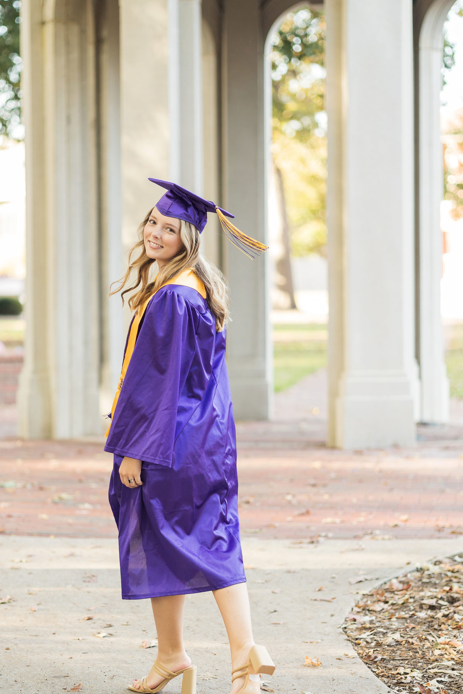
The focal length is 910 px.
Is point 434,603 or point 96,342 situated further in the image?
point 96,342

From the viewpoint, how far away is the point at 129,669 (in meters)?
3.64

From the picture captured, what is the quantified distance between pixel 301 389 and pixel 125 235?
324 inches

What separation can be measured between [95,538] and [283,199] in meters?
31.5

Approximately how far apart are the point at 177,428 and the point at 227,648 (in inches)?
51.6

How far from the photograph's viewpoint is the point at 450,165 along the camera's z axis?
32.6 meters

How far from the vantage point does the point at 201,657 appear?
12.5 ft

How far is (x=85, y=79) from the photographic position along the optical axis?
1066 cm

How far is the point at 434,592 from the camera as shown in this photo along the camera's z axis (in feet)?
15.2

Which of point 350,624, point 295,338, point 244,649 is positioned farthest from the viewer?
point 295,338

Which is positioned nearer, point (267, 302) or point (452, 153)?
point (267, 302)

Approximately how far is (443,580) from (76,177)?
281 inches

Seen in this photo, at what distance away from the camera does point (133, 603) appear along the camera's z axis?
15.0 ft

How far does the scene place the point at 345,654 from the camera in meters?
3.84

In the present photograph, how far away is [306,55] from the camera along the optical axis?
15808mm

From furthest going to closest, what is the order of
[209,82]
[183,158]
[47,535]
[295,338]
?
1. [295,338]
2. [209,82]
3. [183,158]
4. [47,535]

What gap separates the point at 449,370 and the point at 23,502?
1527cm

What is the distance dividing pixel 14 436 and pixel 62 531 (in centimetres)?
479

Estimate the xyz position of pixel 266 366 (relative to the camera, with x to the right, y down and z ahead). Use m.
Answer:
(0.47, 0.26, 12.18)

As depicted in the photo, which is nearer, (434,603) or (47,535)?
(434,603)

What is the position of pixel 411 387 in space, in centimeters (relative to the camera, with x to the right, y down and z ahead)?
(186, 42, 937)

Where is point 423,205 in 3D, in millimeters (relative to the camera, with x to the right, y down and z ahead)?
(2455, -1811, 11652)

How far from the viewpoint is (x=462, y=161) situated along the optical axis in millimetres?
29892
